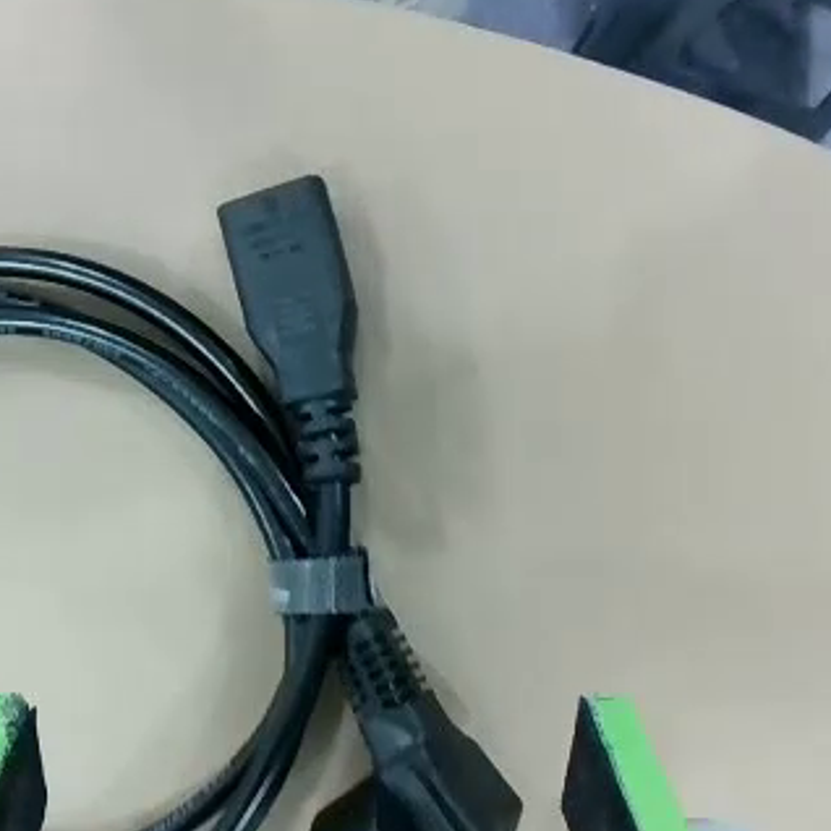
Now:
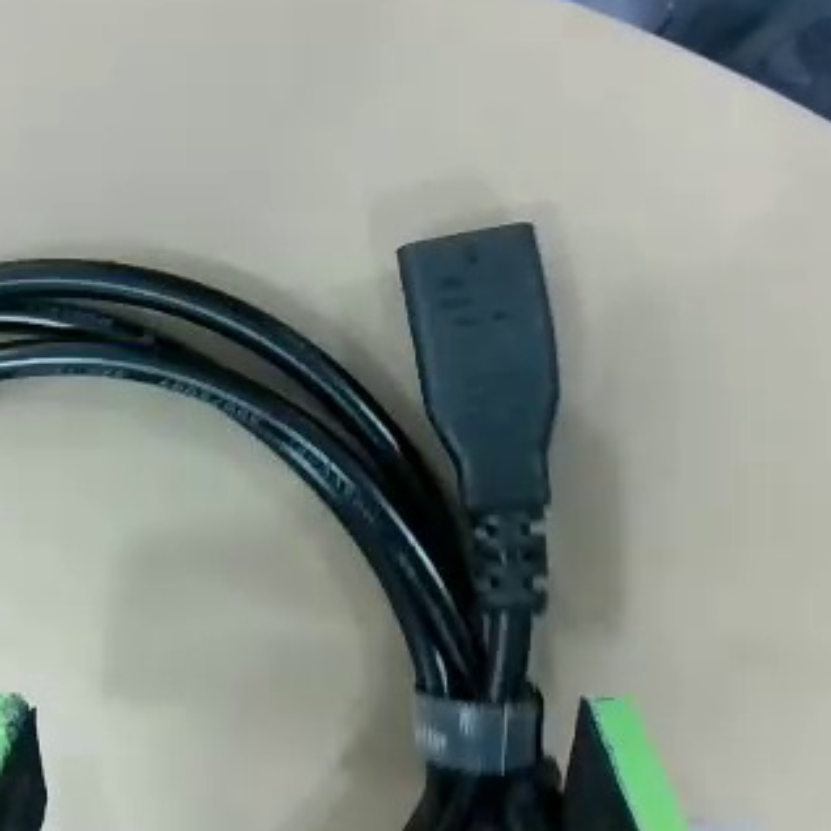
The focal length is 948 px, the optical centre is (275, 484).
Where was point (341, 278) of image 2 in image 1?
[185, 241]
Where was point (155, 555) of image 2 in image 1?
[54, 477]
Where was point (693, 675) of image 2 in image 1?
[519, 540]
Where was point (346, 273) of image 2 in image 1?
[185, 235]
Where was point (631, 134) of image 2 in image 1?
[411, 96]
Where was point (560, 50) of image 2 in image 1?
[347, 38]
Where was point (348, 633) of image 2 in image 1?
[214, 526]
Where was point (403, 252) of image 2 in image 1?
[221, 210]
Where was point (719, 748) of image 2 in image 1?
[556, 605]
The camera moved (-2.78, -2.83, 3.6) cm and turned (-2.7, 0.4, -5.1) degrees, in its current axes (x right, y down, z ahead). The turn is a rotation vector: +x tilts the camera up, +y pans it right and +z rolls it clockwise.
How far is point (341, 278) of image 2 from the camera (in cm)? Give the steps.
Same point in image 1: (185, 241)
Lens distortion: small
Without the rotation = (185, 241) rotated by (2.7, -0.4, 5.1) degrees = (201, 185)
Disparity in x = 201 − 341 = -140 px
Pixels from centre = 201 − 275 = -74 px
Depth = (focal length × move right − pixels from centre × move ahead) / disparity = (948 × (-2.78) − (-74) × 3.6) / (-140) = (-2635.44 − (-266.4)) / (-140) = -2369.04 / (-140) = 16.9 cm
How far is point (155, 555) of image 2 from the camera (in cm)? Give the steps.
Same point in image 1: (54, 477)
Lens distortion: small
Without the rotation = (54, 477) rotated by (2.7, -0.4, 5.1) degrees = (50, 412)
Disparity in y = 412 − 555 = -143 px
Pixels from centre = 412 − 484 = -72 px
Depth = (focal length × move down − pixels from centre × move ahead) / disparity = (948 × (-2.83) − (-72) × 3.6) / (-143) = (-2682.84 − (-259.2)) / (-143) = -2423.64 / (-143) = 16.9 cm
